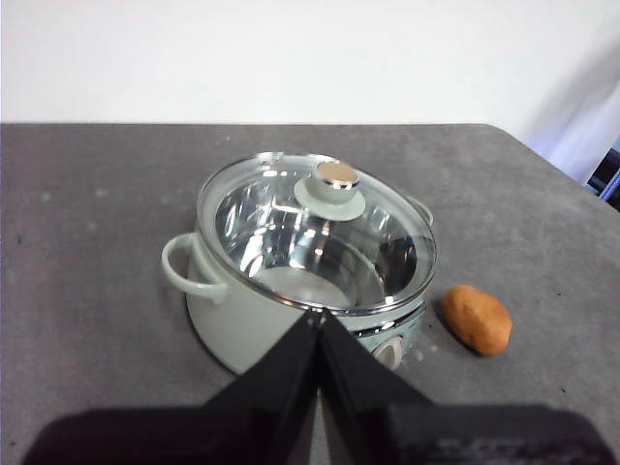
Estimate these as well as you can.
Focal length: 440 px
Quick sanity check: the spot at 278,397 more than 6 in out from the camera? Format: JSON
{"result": false}
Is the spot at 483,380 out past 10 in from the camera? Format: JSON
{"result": true}
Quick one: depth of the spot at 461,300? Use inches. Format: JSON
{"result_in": 21.1}
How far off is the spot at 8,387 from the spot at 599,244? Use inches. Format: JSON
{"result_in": 34.9}
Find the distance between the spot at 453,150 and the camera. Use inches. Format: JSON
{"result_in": 38.5}
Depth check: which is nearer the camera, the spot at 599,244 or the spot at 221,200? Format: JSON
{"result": "spot at 221,200"}
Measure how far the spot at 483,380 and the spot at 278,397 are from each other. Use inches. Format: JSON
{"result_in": 19.1}
